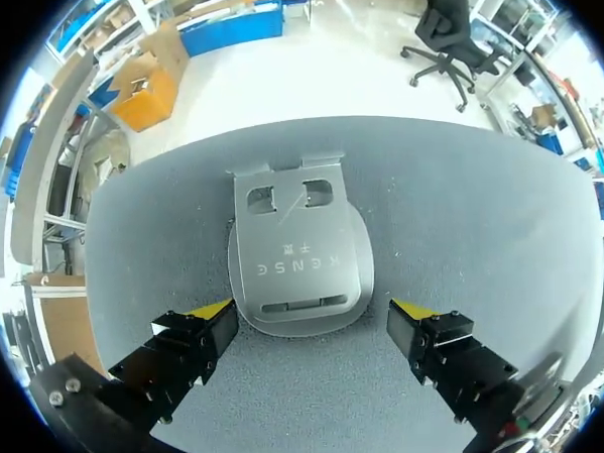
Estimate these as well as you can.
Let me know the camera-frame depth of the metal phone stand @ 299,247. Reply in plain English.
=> Measured from the camera, the metal phone stand @ 299,247 is 10.6 cm away.
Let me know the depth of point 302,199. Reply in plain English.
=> Measured from the camera, point 302,199 is 11.0 cm away.
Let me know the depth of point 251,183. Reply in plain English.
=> Measured from the camera, point 251,183 is 11.3 cm away.
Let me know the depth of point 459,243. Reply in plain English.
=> Measured from the camera, point 459,243 is 12.2 cm away.
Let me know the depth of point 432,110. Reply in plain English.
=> Measured from the camera, point 432,110 is 99.3 cm away.
